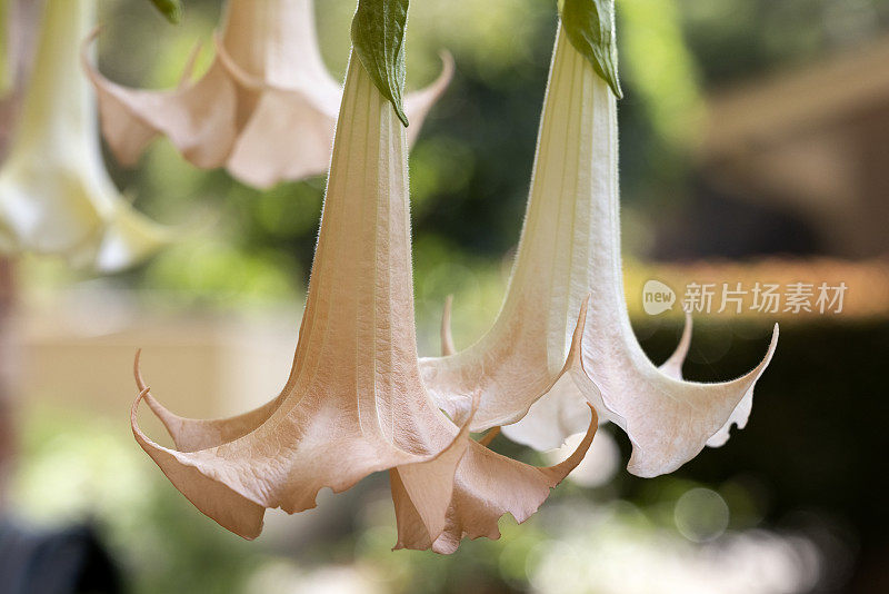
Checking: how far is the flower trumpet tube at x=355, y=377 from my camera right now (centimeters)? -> Roughly 57.5 cm from the viewpoint.
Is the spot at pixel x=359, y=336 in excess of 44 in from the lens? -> No.
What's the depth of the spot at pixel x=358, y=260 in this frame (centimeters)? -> Close to 58.5 cm.
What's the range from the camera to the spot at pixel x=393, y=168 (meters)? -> It's about 0.593 m away.
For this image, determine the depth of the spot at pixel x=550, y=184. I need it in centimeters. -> Looks like 62.6 cm.
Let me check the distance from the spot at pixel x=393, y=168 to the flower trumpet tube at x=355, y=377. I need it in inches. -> Looks like 3.4 in.
